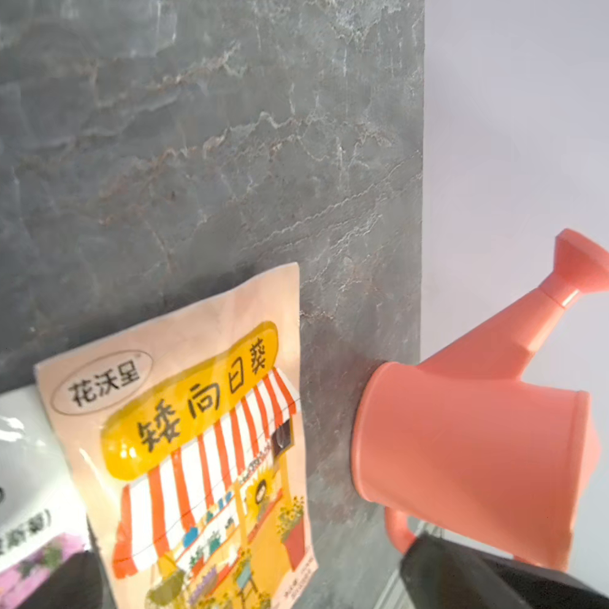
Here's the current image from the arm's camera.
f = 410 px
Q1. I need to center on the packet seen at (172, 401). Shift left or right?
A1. Left

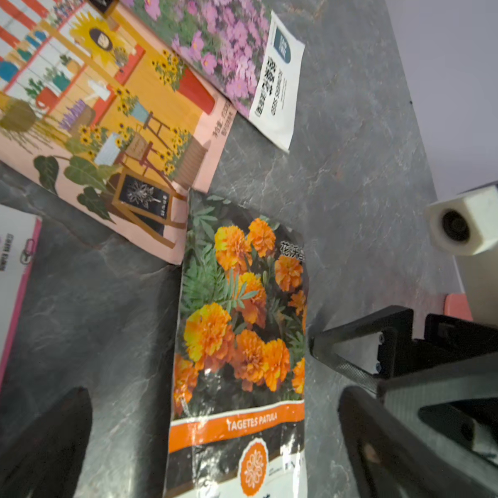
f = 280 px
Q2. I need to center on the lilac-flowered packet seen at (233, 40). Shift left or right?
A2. Right

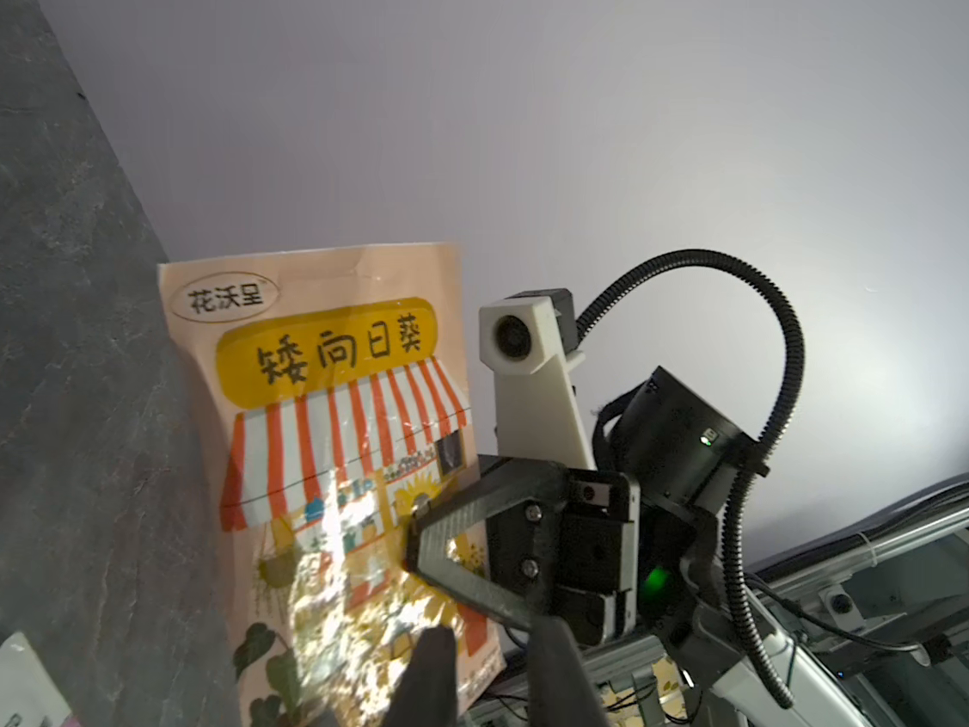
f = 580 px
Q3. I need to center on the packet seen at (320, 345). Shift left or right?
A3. Left

